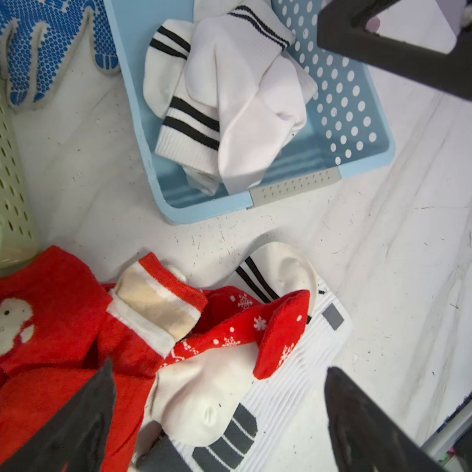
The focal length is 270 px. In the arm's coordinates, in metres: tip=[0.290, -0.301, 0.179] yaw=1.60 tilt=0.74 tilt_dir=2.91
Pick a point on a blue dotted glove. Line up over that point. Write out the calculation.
Blue dotted glove: at (34, 32)
Where the gripper would land: (188, 338)
Error right in the picture ≈ -0.147 m
Error up in the picture ≈ 0.251 m
Picture right, in the arm's axes = (cos(yaw), sin(yaw)) = (cos(1.60), sin(1.60)) = (-0.029, 1.000)
Picture up, in the arm's axes = (-sin(yaw), cos(yaw)) = (-1.000, -0.029)
Move = error right · picture right + error up · picture up = -0.147 · (-0.029, 1.000) + 0.251 · (-1.000, -0.029) = (-0.247, -0.154) m
New position = tip + move = (0.290, -0.301) + (-0.247, -0.154) = (0.043, -0.455) m
Distance to move = √((-0.247)² + (-0.154)²) = 0.291 m
Lined up already (within 0.02 m)? 0.291 ≥ 0.02, so no
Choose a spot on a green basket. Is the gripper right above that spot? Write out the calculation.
Green basket: at (10, 246)
Where the gripper would land: (188, 338)
Error right in the picture ≈ -0.118 m
Error up in the picture ≈ 0.059 m
Picture right, in the arm's axes = (cos(yaw), sin(yaw)) = (cos(1.60), sin(1.60)) = (-0.029, 1.000)
Picture up, in the arm's axes = (-sin(yaw), cos(yaw)) = (-1.000, -0.029)
Move = error right · picture right + error up · picture up = -0.118 · (-0.029, 1.000) + 0.059 · (-1.000, -0.029) = (-0.056, -0.120) m
New position = tip + move = (0.290, -0.301) + (-0.056, -0.120) = (0.234, -0.421) m
Distance to move = √((-0.056)² + (-0.120)²) = 0.132 m
Lined up (within 0.02 m)? 0.132 ≥ 0.02, so no
